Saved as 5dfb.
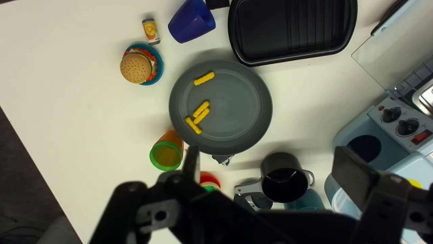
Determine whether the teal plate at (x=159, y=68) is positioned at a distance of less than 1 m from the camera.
Yes
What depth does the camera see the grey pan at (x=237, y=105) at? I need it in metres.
0.625 m
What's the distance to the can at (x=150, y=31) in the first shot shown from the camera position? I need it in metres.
0.543 m
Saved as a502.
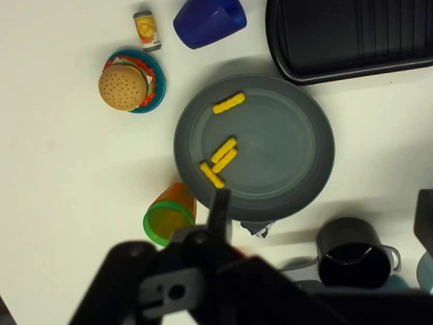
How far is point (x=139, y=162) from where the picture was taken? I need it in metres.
0.671 m
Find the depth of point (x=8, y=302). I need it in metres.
0.868 m
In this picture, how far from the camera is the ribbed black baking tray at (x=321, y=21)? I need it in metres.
0.525 m
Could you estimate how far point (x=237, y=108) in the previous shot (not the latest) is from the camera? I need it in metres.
0.629 m
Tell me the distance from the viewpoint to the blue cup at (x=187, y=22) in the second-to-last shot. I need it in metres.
0.490 m
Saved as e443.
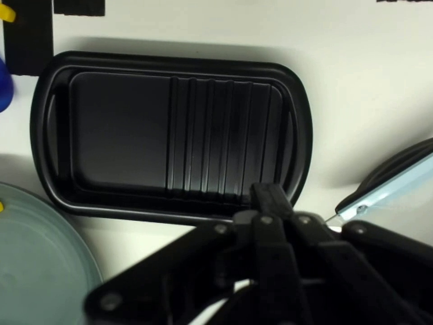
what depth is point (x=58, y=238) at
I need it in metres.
0.351 m
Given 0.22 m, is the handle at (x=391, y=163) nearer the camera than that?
No
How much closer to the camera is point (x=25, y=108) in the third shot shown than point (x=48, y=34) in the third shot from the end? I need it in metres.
0.256 m
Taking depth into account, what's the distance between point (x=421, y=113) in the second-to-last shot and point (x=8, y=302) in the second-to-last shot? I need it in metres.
0.905 m
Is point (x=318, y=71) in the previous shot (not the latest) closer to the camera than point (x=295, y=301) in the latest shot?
No
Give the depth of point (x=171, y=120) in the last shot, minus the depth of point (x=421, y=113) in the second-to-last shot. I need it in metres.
-0.238 m
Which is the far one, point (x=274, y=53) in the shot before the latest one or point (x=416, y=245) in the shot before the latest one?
Point (x=416, y=245) in the shot before the latest one
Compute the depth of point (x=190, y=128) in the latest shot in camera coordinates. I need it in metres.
0.324 m
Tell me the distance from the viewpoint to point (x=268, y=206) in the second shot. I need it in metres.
0.647 m
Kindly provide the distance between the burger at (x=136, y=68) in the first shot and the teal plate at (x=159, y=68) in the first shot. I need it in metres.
0.065 m
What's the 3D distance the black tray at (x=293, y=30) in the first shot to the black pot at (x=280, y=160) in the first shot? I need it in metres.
0.318 m
